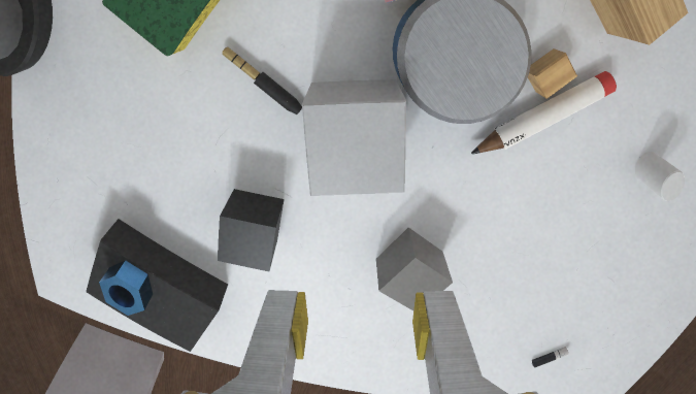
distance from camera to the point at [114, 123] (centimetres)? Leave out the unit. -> 27.1
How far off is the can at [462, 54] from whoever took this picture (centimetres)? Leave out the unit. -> 21.5
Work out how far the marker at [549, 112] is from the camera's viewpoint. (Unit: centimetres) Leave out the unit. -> 25.0
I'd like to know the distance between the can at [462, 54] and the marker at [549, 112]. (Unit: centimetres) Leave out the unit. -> 8.5
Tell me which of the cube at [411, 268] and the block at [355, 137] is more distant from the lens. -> cube
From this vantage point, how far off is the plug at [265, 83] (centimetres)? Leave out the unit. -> 25.0
